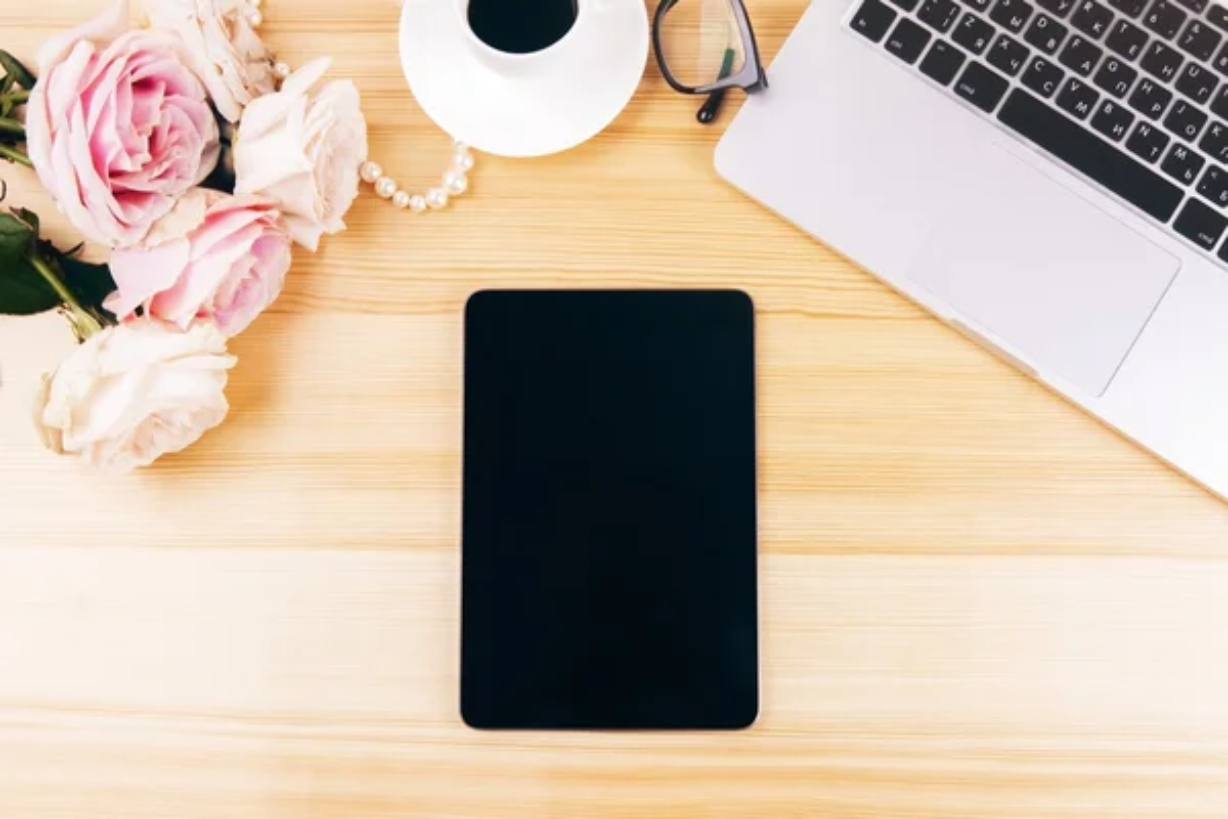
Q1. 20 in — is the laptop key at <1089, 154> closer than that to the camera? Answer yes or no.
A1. no

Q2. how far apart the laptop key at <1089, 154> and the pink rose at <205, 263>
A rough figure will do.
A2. 15 in

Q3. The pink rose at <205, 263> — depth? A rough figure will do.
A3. 24 in

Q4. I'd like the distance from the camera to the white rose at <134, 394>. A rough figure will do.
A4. 23 in

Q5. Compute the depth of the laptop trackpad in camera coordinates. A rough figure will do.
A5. 26 in

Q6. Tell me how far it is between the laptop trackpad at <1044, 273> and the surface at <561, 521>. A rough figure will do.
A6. 10 in

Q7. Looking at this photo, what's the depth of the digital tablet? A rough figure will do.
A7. 26 in

